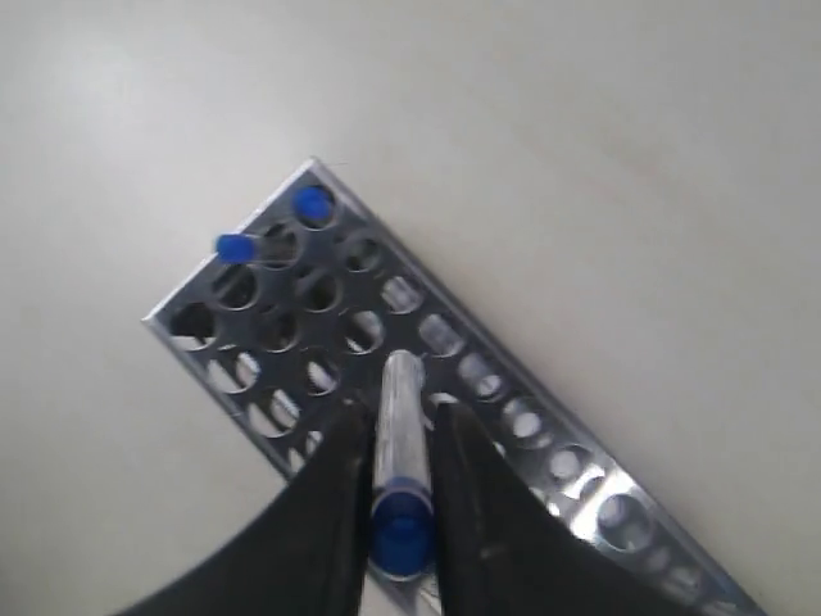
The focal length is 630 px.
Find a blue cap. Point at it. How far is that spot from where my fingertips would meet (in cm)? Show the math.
Where the fingertips would meet: at (406, 449), depth ≈ 12.0 cm
Blue cap: at (403, 516), depth ≈ 11.0 cm
Forward = object depth - fingertip depth = 11.0 - 12.0 = -1.0 cm
Right of the fingertips ≈ 0.0 cm
Down from the fingertips ≈ 0.9 cm
Distance = √(forward² + right² + down²) = √((-1.0)² + 0.0² + 0.9²) = 1.3 cm
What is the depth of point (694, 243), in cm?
35.3
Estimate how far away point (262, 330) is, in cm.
27.9
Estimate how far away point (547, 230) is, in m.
0.361
